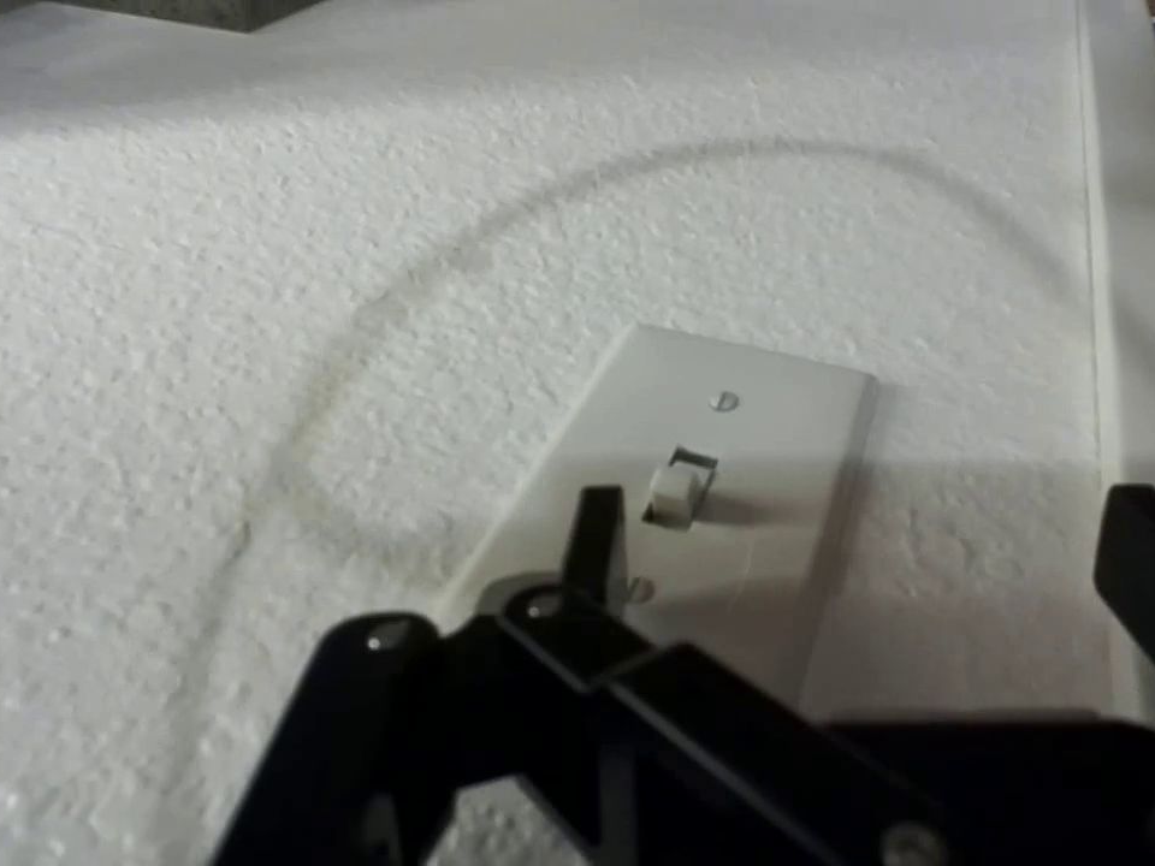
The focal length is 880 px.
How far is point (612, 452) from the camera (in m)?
0.199
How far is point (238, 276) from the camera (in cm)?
25.4
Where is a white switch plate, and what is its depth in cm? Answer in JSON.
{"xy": [787, 414], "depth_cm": 21.2}
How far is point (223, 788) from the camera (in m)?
0.140
